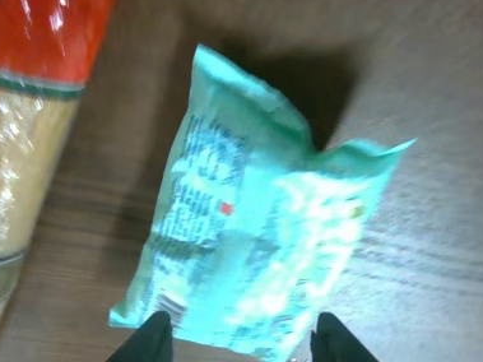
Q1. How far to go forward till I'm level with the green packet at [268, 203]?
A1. Roughly 0.048 metres

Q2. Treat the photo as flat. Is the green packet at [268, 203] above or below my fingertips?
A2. Above

